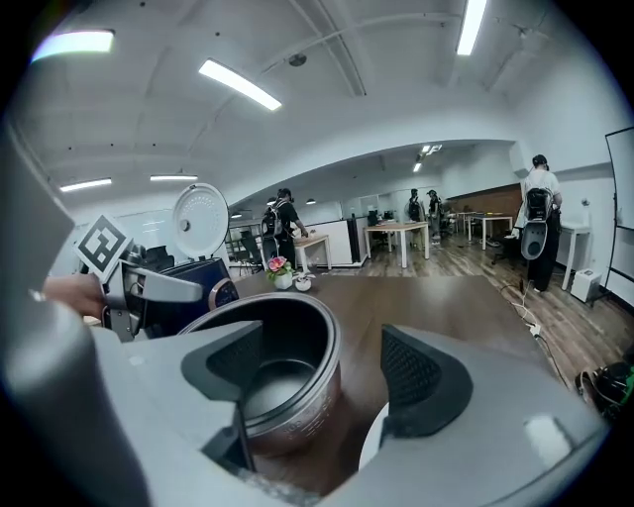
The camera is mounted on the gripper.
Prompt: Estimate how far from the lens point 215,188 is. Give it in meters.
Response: 0.417

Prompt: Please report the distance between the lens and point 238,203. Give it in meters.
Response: 4.201

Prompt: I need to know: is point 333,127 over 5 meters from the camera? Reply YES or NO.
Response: NO

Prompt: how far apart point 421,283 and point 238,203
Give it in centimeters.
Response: 501.2

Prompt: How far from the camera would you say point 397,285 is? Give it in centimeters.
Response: 49.1

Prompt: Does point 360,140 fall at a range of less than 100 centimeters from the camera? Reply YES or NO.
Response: NO

